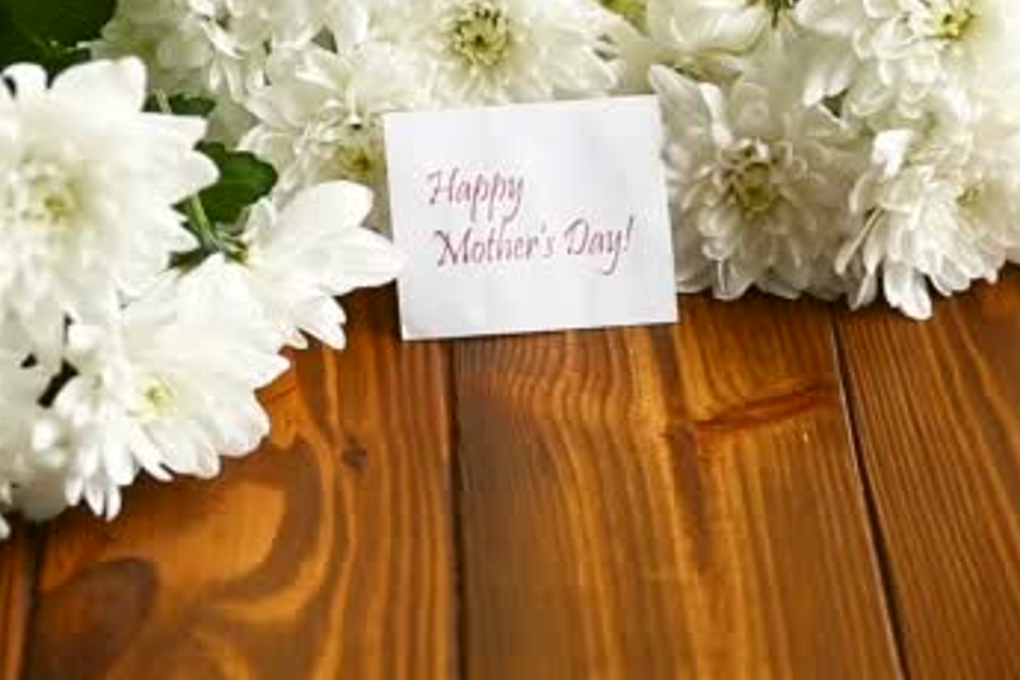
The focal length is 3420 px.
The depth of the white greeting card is 0.919 m.
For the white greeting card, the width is 0.075 m.
